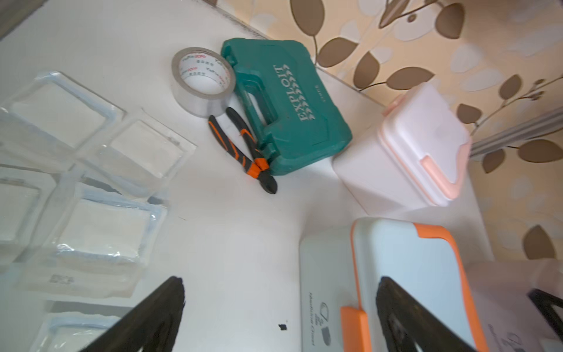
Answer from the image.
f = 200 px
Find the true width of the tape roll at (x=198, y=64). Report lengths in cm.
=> 9.3
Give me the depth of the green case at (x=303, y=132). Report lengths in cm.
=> 34.1
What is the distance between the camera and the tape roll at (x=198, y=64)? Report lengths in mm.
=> 334
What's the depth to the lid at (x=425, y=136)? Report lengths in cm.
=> 31.1
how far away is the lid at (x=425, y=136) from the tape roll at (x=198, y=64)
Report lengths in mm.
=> 389
